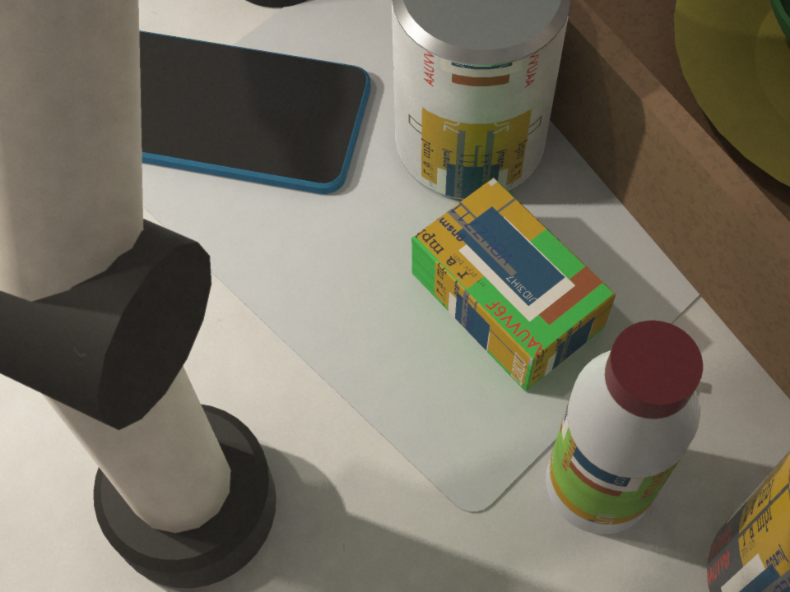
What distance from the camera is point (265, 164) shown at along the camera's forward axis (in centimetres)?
54.6

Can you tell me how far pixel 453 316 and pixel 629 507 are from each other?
0.124m

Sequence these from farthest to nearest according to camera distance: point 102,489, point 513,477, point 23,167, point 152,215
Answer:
1. point 152,215
2. point 513,477
3. point 102,489
4. point 23,167

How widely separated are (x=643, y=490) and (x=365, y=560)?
12.1 cm

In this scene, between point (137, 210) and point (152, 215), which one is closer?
point (137, 210)

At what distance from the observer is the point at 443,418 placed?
494 mm

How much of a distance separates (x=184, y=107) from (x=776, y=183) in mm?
292

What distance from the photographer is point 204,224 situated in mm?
541

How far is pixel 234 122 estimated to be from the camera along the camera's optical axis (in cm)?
55.8

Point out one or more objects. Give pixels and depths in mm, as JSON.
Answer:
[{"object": "phone", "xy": [249, 113], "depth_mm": 560}, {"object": "box", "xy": [510, 283], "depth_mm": 485}]

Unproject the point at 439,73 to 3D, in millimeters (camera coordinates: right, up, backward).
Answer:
(18, 91, -462)

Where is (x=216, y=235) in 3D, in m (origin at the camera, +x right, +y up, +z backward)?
(-0.085, 0.029, -0.538)

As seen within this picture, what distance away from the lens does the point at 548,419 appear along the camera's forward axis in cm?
49.3

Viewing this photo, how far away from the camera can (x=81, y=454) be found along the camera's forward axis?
0.491 metres

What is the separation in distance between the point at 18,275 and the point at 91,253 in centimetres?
1.9

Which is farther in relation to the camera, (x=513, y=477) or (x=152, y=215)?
(x=152, y=215)

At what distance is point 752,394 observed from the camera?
49.9 centimetres

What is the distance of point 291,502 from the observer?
1.573 ft
